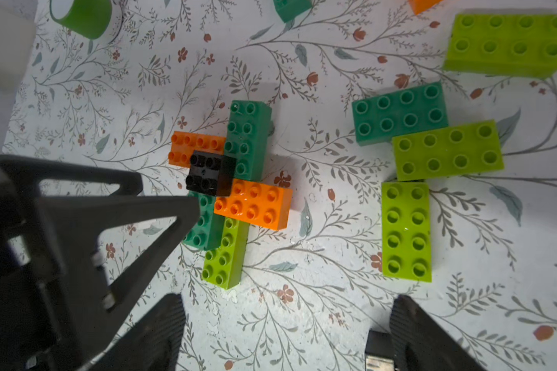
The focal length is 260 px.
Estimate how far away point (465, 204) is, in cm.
18.7
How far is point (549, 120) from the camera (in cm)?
17.3
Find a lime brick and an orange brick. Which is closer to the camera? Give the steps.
Lime brick: pixel (452, 151), depth ≈ 17.6 cm
Orange brick: pixel (258, 203), depth ≈ 21.1 cm
Comparison: 17.6 < 21.1
Closer to the camera: lime brick
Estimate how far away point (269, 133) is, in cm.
25.7
